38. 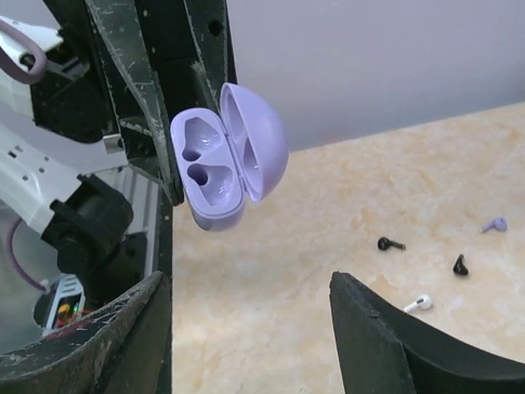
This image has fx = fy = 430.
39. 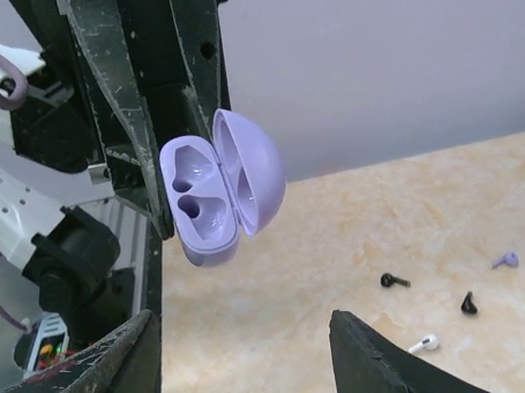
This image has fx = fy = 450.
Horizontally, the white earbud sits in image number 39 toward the right.
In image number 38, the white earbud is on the right.
